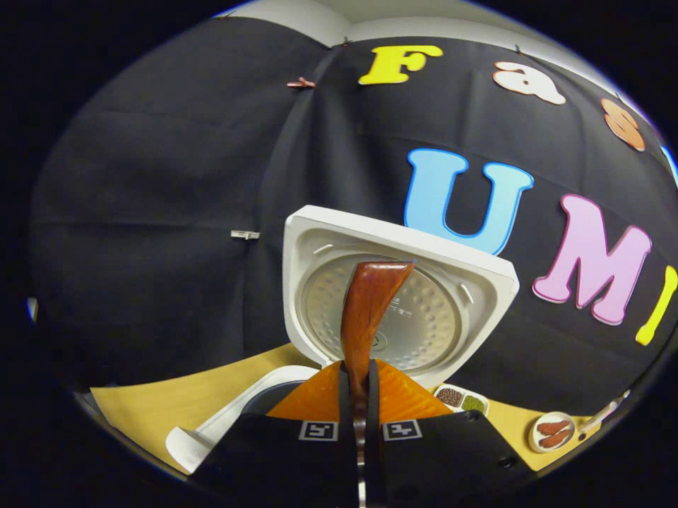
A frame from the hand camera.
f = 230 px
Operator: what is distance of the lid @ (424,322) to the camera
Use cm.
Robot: 21.0 centimetres
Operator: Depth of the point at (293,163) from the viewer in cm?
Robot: 68.4 centimetres
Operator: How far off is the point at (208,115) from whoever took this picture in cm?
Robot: 57.5 centimetres
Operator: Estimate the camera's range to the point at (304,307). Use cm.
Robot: 26.6 centimetres
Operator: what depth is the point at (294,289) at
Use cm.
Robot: 25.4 centimetres
